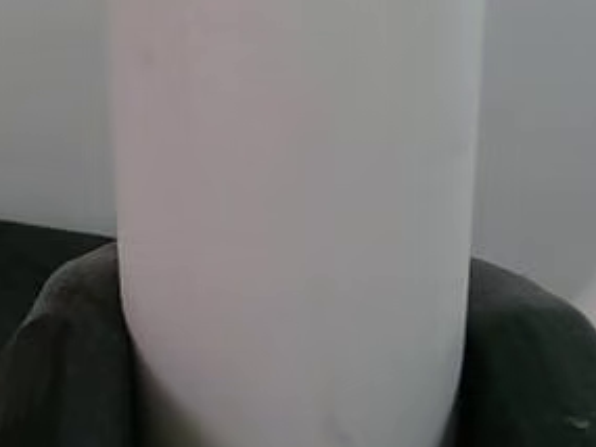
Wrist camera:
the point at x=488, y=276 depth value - 0.08 metres
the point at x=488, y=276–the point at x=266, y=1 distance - 0.03 metres
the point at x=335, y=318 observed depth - 0.07 metres
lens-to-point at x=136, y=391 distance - 0.07 metres
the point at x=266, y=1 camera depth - 0.06 metres
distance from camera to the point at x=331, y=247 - 0.06 metres
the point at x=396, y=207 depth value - 0.07 metres
